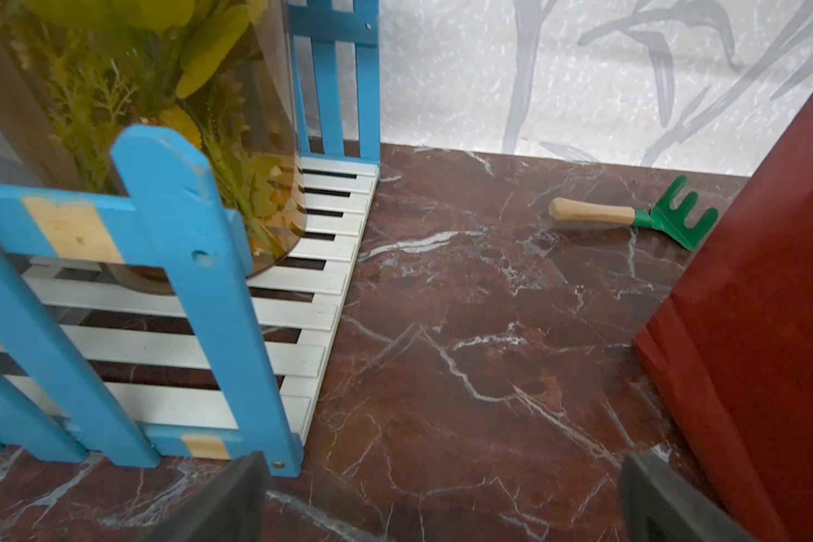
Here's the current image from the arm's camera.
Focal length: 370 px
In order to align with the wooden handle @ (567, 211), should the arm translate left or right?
right
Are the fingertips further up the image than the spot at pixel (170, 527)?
yes
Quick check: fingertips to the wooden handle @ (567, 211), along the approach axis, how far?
0.282 m
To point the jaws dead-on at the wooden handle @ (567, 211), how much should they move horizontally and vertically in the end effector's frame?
0.123 m right / 0.033 m down
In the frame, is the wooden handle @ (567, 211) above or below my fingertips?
above
